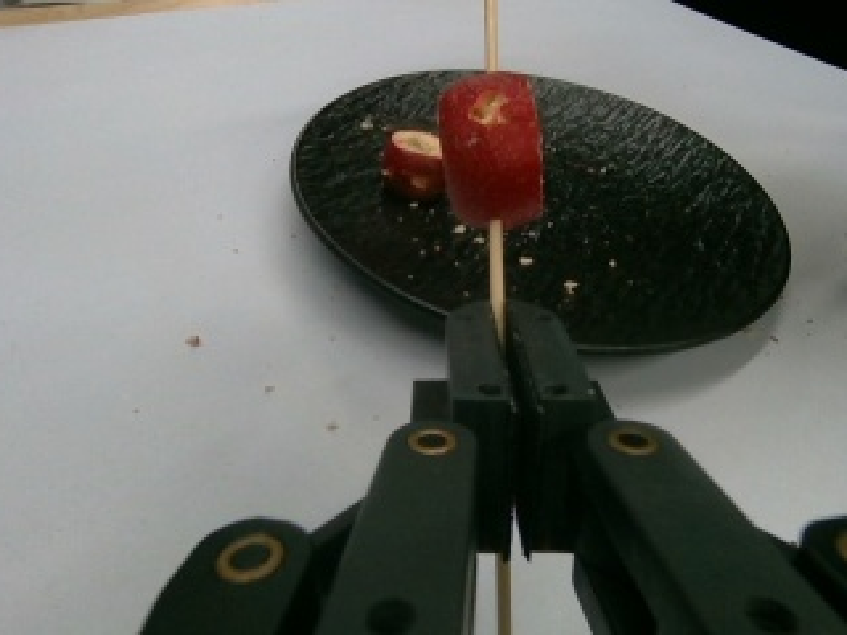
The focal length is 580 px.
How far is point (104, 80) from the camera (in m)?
0.305
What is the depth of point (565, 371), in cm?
8.1
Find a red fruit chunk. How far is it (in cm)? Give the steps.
Position in the image: (488, 107)
Endpoints: (445, 150), (541, 150)
Size in pixels = 541 - 445 = 96 px
Actual size: about 1.5 cm
Depth = focal length * actual size / size in pixels = 580 * 1.5 / 96 = 9.1 cm
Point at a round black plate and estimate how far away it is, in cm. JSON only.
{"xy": [652, 257], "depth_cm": 23.1}
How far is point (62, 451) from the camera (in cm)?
15.4
